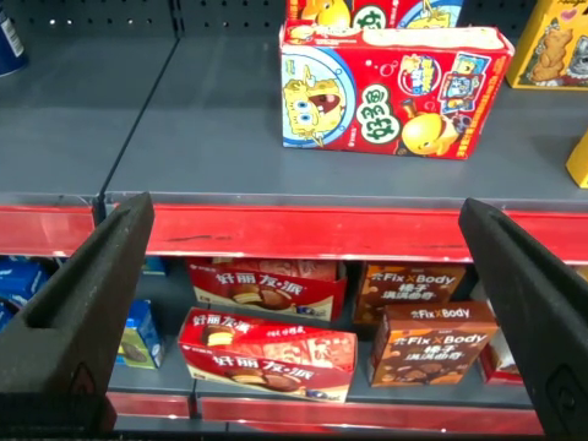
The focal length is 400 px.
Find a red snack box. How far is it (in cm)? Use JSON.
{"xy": [289, 287], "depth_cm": 72.0}
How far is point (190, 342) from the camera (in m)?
0.637
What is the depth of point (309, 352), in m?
0.627
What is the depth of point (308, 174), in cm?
32.5
